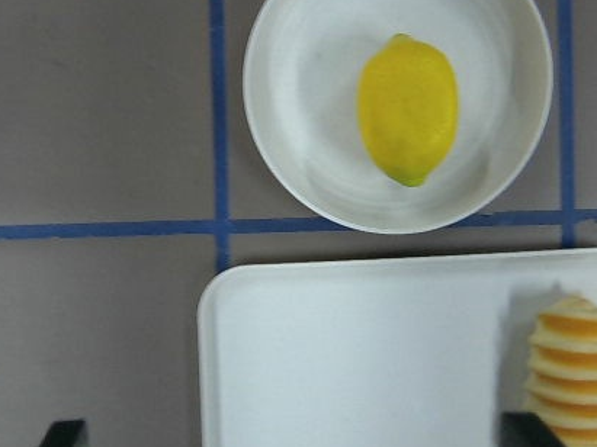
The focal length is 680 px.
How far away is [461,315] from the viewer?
19.14 inches

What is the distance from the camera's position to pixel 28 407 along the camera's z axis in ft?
1.531

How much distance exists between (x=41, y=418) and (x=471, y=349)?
30.5 centimetres

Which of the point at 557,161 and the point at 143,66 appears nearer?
the point at 143,66

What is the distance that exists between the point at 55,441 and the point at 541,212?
416 mm

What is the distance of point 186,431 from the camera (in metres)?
0.479

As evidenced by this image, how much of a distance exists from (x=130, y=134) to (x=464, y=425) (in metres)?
0.310

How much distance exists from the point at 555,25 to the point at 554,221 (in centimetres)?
13.5

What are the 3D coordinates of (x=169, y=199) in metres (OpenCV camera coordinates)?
(-0.089, -0.016, 0.460)

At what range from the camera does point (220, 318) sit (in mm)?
468

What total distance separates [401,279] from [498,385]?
102 mm

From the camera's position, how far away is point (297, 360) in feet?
1.570

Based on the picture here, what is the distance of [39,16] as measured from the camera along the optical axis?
0.438 m

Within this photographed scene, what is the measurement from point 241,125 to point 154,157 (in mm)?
64

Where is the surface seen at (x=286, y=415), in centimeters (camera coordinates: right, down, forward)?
(-0.9, 13.5, 48.2)

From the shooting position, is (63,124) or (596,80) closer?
(63,124)

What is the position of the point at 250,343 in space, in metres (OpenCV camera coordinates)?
(-0.034, 0.083, 0.473)

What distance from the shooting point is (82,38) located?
44.2 centimetres

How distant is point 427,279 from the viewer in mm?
481

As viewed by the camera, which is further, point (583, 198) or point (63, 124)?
point (583, 198)

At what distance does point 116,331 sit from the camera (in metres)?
0.467
